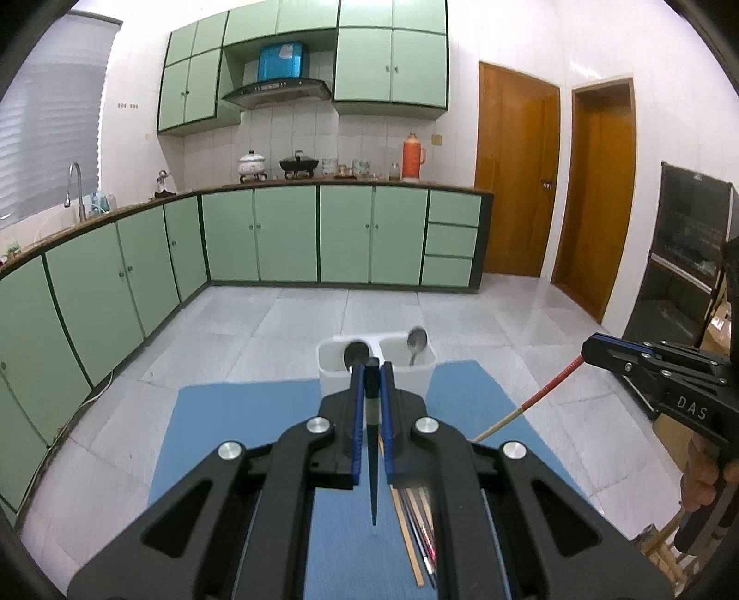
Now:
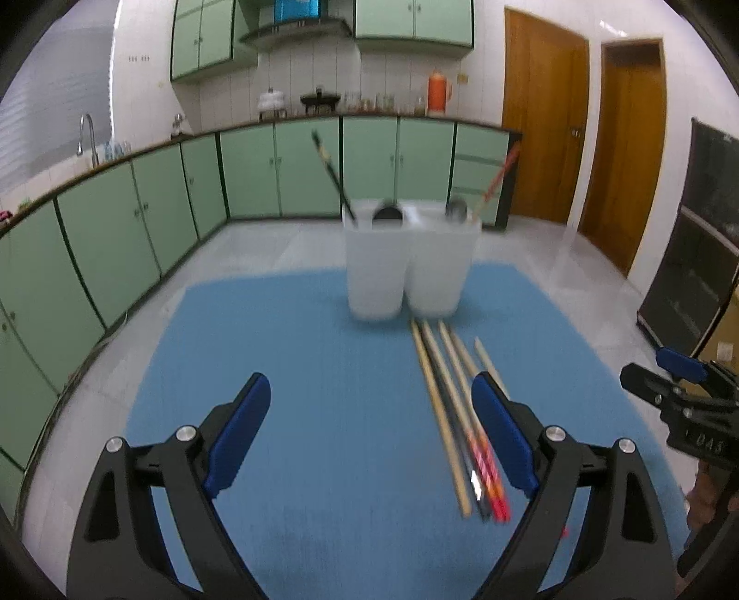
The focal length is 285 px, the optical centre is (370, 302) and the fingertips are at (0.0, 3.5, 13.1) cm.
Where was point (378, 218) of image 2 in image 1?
[348, 350]
